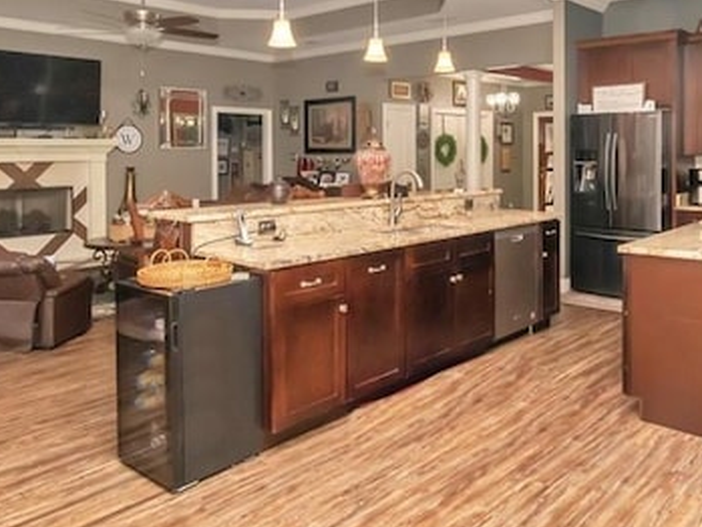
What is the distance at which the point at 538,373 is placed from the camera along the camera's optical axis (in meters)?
4.13

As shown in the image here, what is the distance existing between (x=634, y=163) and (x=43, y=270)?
4.75 metres

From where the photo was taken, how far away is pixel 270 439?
10.8 feet

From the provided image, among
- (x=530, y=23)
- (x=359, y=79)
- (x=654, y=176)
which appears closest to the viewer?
(x=654, y=176)

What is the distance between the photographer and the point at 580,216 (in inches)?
235

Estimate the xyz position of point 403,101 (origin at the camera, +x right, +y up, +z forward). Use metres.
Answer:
(0.73, 2.25, 9.03)

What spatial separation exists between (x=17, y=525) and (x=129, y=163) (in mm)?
6732

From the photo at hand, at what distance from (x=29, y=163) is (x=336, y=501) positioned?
683 centimetres

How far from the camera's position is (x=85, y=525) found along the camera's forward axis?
2.75 meters

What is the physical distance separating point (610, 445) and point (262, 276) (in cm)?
182

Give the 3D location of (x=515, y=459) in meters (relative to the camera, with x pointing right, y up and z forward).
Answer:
(0.76, -0.89, 3.05)

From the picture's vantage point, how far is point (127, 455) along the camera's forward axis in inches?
127

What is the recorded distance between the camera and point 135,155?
8948 millimetres

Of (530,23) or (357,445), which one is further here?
(530,23)

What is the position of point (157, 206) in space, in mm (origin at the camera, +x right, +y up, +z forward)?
(-1417, 446, 5187)

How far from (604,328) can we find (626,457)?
2182 millimetres

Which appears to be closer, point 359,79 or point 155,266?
point 155,266

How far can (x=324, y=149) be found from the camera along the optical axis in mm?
9360

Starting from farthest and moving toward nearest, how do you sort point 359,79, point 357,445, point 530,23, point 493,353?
1. point 359,79
2. point 530,23
3. point 493,353
4. point 357,445

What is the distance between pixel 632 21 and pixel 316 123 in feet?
15.6

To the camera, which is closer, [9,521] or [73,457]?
[9,521]

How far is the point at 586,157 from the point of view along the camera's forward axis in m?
5.84

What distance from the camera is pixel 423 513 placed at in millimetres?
2660
